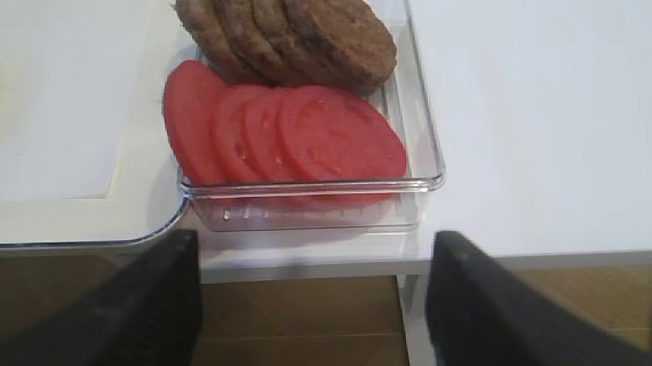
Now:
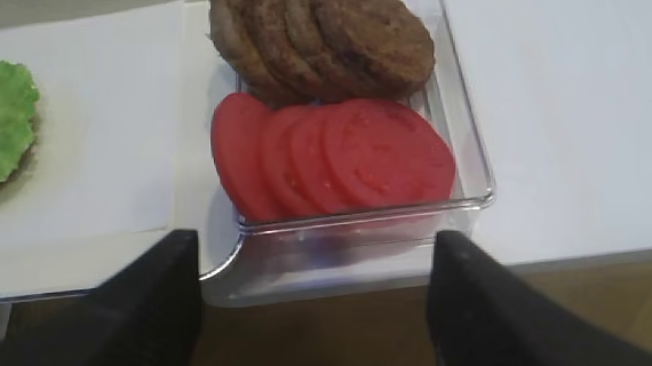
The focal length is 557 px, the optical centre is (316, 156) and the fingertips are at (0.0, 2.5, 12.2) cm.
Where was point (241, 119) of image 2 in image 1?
[197, 88]
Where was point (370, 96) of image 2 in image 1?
[329, 85]
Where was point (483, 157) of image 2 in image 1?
[436, 150]
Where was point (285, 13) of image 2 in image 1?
out of view
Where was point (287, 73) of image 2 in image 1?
[249, 52]
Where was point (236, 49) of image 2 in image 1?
[199, 21]
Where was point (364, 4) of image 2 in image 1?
out of view
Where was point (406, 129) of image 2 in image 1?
[363, 121]
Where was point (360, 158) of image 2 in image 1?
[314, 139]
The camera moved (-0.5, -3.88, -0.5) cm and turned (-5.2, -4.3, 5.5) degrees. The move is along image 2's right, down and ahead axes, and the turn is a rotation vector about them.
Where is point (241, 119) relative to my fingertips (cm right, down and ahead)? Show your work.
In image 1: (197, 88)
Lens distortion: small
With the camera's turn undone = (197, 88) rotated by (5.2, 4.3, -5.5) degrees = (230, 47)
Parallax in y = 47 - 119 = -72 px
Pixels from centre = 47 - 156 = -109 px
Depth = (focal length · move down - pixels from centre · move ahead) / parallax = (557 · (-3.88) - (-109) · (-0.5)) / (-72) = (-2161.16 - 54.5) / (-72) = -2215.66 / (-72) = 30.8 cm
Right of the camera = (x - centre x) · depth / focal length = (241 - 316) · 30.8 / 557 = -4.1 cm
Down from the camera = (y - centre y) · depth / focal length = (119 - 156) · 30.8 / 557 = -2.0 cm
Offset = (right, down, depth) - fingertips = (-4.1, -2.0, 30.8) - (0.0, 2.5, 12.2) = (-4.1, -4.5, 18.6) cm
If I closed now, would that point be between the fingertips? no
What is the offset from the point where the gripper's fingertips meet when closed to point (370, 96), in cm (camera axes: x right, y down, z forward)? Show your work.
In image 1: (329, 85)
Lens distortion: small
With the camera's turn undone = (329, 85) rotated by (5.2, 4.3, -5.5) degrees = (362, 30)
Parallax in y = 30 - 96 = -66 px
Pixels from centre = 30 - 156 = -126 px
Depth = (focal length · move down - pixels from centre · move ahead) / parallax = (557 · (-3.88) - (-126) · (-0.5)) / (-66) = (-2161.16 - 63) / (-66) = -2224.16 / (-66) = 33.7 cm
Right of the camera = (x - centre x) · depth / focal length = (370 - 316) · 33.7 / 557 = 3.3 cm
Down from the camera = (y - centre y) · depth / focal length = (96 - 156) · 33.7 / 557 = -3.6 cm
Offset = (right, down, depth) - fingertips = (3.3, -3.6, 33.7) - (0.0, 2.5, 12.2) = (3.3, -6.1, 21.5) cm
If I closed now, would that point be between the fingertips? no
